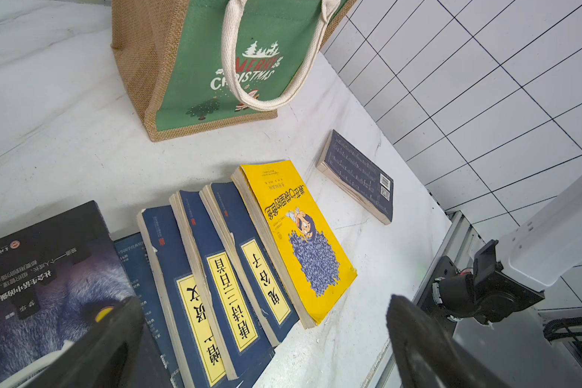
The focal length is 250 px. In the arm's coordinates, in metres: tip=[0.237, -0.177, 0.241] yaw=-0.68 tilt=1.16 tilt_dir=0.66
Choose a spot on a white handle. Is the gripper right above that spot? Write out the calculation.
White handle: pixel (230, 38)
Spot straight below the gripper: (168, 341)
Offset right in the picture: about -0.016 m (as if seen from straight overhead; perspective puts the point's pixel right of the landing spot)
Offset up in the picture: about 0.216 m
Picture right, in the arm's axes = (cos(yaw), sin(yaw)) = (cos(-0.68), sin(-0.68)) = (0.778, -0.629)
Picture up, in the arm's axes = (-sin(yaw), cos(yaw)) = (0.629, 0.778)
Move = offset right * picture right + offset up * picture up = -0.016 * (0.778, -0.629) + 0.216 * (0.629, 0.778) = (0.123, 0.178) m
Target = tip + move = (0.237, -0.177) + (0.123, 0.178) = (0.360, 0.001) m
Distance to move = sqrt(0.123^2 + 0.178^2) = 0.216 m
Lined up (within 0.02 m)? 0.216 >= 0.02, so no
